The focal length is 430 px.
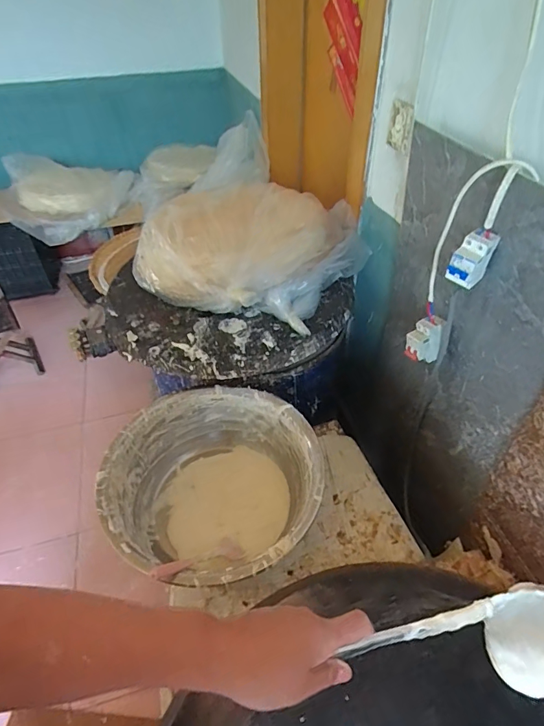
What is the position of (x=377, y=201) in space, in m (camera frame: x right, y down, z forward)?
(0.253, -0.384, 1.019)

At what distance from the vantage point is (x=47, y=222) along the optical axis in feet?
6.86

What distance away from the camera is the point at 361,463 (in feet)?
3.18

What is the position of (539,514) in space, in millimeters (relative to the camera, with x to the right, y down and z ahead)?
(424, 240, 678)

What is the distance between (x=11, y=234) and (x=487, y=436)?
236.5 cm

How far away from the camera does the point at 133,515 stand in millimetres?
855

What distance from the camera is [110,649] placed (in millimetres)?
300

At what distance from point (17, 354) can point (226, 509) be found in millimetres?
1662

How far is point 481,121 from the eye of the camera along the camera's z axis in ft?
2.20

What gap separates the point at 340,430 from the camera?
1.06 metres

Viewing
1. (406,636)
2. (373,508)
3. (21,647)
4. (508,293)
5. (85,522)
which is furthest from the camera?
(85,522)

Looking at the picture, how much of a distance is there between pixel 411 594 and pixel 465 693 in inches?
3.82

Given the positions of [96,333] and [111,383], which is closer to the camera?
[96,333]

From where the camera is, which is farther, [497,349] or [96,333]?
[96,333]

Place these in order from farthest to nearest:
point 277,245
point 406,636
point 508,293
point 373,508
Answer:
point 277,245 > point 373,508 > point 508,293 > point 406,636

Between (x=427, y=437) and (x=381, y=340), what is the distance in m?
0.29

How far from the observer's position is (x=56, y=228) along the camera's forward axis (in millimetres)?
2089

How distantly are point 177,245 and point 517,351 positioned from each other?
75.8 cm

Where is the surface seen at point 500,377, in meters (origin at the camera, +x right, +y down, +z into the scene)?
(0.379, 0.024, 0.707)

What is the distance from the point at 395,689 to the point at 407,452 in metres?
0.68

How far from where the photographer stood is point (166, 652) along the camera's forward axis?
0.31 metres

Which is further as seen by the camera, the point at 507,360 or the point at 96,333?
the point at 96,333

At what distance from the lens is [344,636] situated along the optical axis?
0.35m
